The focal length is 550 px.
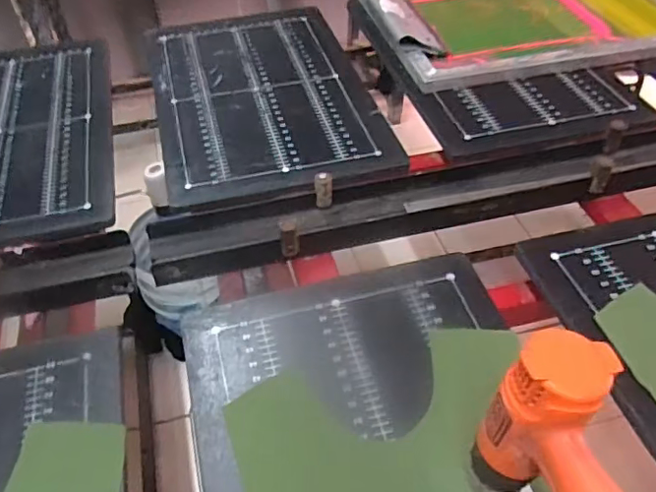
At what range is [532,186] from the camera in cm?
84.0

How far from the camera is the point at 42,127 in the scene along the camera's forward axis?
3.092ft

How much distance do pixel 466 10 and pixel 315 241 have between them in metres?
0.773

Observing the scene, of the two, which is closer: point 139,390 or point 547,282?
point 547,282

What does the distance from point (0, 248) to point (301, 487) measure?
51.5 centimetres

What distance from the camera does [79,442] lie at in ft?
1.912

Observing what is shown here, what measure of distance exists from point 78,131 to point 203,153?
0.799 ft

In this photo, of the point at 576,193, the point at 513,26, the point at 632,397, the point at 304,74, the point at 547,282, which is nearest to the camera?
the point at 632,397

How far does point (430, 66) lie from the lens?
41.00 inches

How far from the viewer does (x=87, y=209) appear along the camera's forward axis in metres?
0.821

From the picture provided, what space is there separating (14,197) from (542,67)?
0.948m

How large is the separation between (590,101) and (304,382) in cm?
73.2

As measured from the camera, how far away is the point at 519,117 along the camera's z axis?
38.20 inches

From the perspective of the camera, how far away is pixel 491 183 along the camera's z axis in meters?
0.853

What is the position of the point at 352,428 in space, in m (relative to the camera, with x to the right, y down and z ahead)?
(0.026, 0.201, 0.612)

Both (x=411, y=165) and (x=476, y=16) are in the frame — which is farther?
(x=476, y=16)

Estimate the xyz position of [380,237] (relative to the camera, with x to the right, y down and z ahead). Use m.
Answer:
(0.076, -0.012, 0.825)

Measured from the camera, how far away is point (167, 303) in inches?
57.90

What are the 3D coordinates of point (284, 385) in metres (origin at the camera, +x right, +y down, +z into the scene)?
(-0.052, 0.163, 0.647)

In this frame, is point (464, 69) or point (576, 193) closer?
point (576, 193)

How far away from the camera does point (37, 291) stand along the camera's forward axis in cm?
69.2

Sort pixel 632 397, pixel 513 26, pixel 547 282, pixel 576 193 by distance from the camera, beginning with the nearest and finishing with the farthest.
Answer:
pixel 632 397, pixel 547 282, pixel 576 193, pixel 513 26

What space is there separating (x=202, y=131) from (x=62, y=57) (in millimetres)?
415
